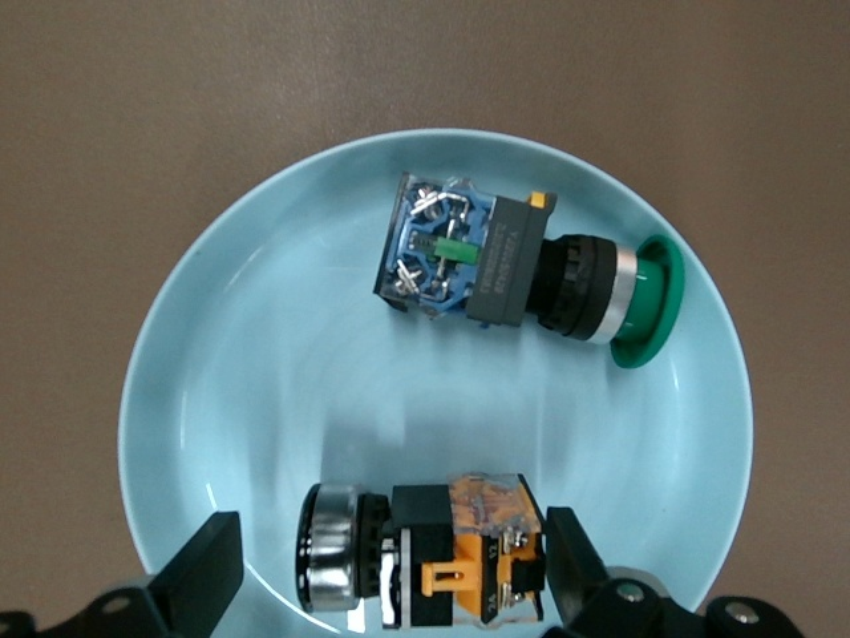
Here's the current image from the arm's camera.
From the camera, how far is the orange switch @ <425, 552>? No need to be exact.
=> 0.14 m
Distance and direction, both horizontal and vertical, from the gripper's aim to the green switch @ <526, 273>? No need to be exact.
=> right by 0.04 m; up by 0.08 m
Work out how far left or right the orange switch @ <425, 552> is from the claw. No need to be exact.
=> right by 0.01 m
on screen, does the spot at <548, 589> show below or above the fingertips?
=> below
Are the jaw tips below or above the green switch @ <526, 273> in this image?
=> below
